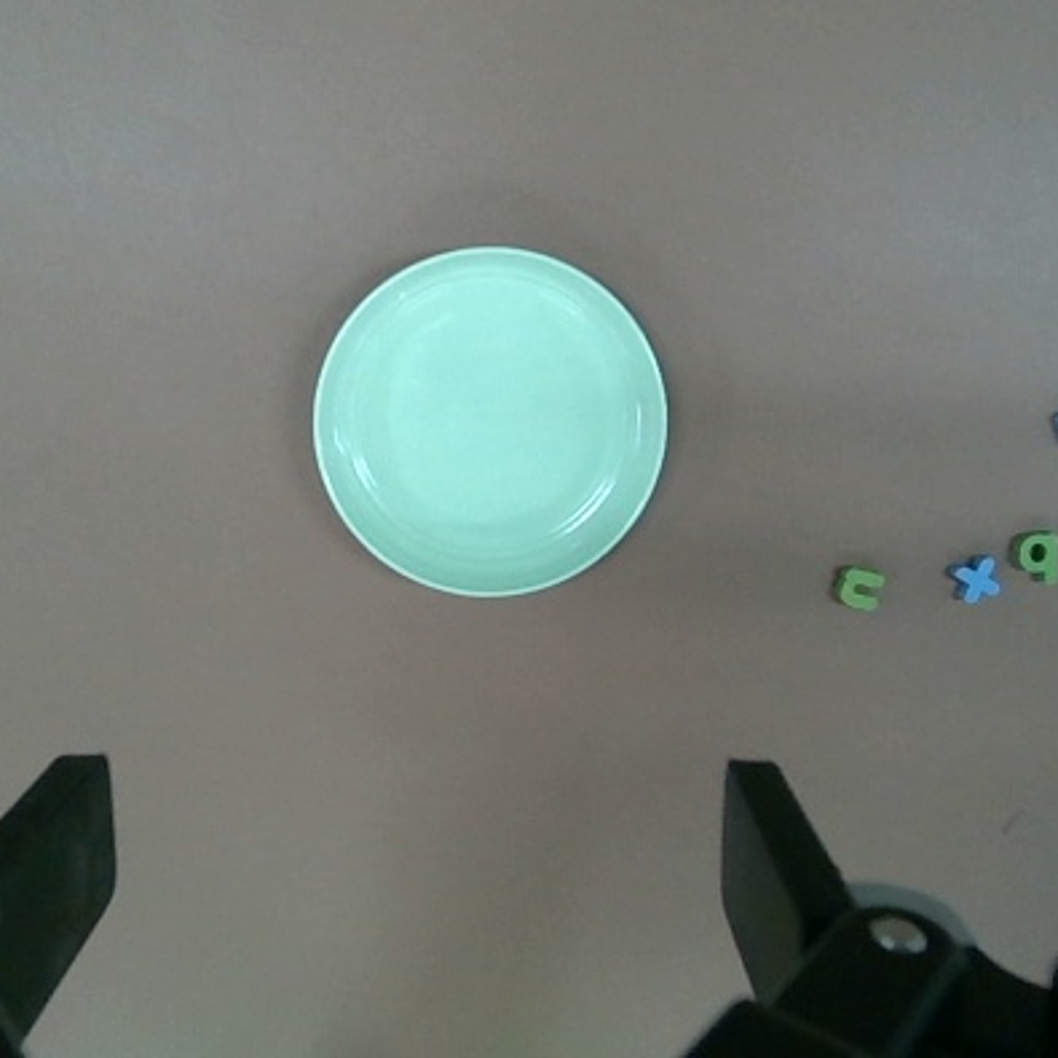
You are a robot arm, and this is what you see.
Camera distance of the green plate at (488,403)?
60.6 centimeters

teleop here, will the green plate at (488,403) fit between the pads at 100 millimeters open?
no

